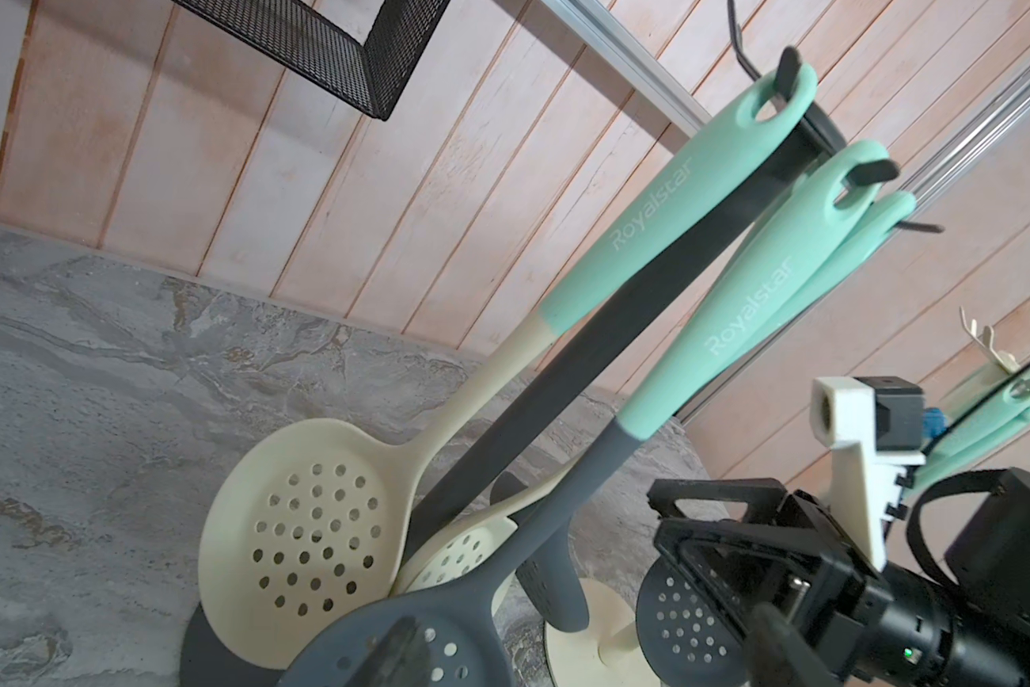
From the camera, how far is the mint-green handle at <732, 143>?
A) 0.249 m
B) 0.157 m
B
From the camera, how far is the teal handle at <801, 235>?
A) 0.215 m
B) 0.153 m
B
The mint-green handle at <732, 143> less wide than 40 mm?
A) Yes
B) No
A
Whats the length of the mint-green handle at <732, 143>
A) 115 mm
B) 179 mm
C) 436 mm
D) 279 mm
A
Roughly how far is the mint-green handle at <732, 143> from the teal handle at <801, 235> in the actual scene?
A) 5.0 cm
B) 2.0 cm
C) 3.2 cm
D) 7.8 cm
C
